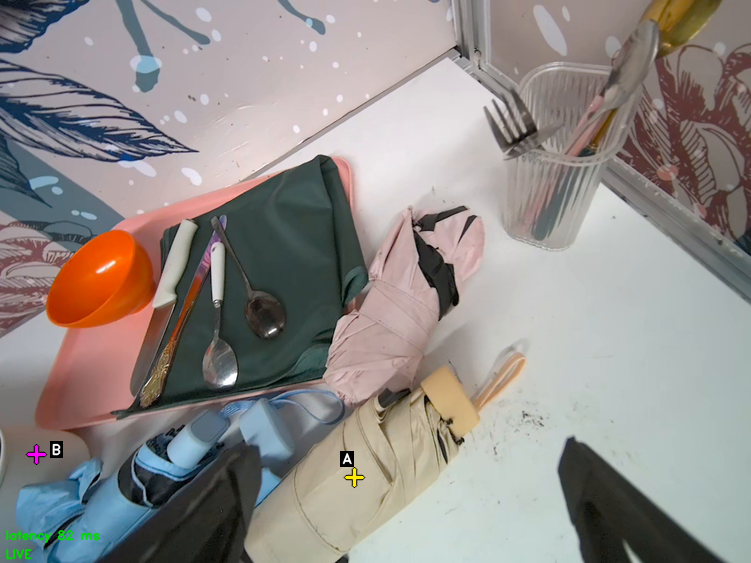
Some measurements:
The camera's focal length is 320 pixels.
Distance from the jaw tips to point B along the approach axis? approximately 4.6 inches
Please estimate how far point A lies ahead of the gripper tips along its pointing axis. approximately 2.6 inches
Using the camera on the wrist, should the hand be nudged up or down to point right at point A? down
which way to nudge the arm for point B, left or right left
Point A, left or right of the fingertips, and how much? left by 1.4 inches
